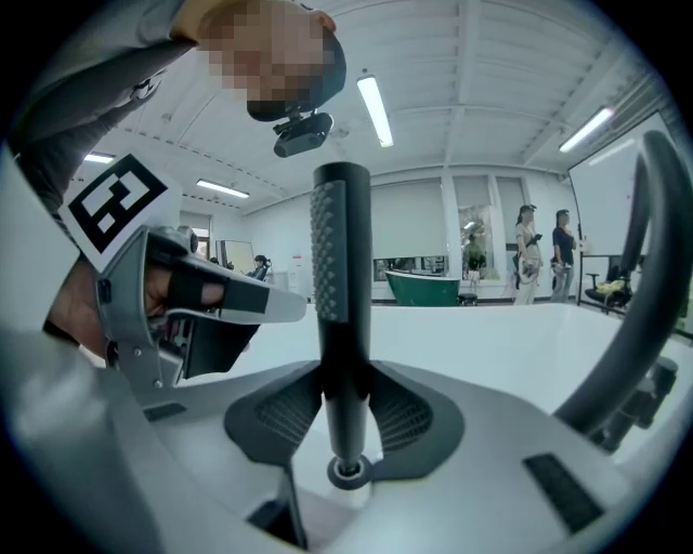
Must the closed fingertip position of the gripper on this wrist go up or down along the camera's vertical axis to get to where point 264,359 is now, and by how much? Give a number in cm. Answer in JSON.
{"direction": "down", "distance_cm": 17.9}

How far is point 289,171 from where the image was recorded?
286.4cm

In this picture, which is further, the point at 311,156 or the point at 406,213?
the point at 406,213

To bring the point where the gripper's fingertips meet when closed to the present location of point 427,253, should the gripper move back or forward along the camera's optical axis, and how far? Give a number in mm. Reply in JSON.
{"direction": "forward", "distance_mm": 2913}

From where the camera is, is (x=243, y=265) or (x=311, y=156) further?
(x=243, y=265)

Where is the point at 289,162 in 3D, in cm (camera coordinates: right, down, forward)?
(-110.3, -218.1, 258.8)

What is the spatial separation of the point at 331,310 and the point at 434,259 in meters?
3.40

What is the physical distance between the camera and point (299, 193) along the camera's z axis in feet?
11.63

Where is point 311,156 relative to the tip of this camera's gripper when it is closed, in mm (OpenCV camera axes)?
(-660, -2252, 2379)

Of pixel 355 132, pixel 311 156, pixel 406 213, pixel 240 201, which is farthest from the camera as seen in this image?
pixel 240 201

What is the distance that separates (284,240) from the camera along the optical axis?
4016 mm

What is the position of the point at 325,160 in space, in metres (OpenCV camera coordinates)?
(-0.435, -2.222, 2.656)

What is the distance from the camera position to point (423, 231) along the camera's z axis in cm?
297.8

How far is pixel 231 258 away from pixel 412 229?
4.55 meters

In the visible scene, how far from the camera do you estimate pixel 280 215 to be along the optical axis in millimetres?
3971

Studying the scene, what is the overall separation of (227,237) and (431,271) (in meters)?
5.24

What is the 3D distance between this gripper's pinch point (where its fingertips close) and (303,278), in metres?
3.50

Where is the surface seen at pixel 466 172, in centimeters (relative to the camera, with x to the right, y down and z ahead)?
(230.4, -209.3, 246.0)

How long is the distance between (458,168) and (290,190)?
3.74 meters

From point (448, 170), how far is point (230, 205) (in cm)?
552.2

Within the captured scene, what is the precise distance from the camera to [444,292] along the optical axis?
7.493 feet

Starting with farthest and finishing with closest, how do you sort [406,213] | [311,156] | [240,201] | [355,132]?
[240,201]
[406,213]
[311,156]
[355,132]

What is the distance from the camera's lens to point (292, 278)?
3563mm

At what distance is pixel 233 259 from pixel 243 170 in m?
2.40

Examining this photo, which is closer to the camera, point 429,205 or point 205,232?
point 429,205

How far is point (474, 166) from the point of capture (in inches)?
93.52

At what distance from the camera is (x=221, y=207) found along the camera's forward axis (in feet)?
12.11
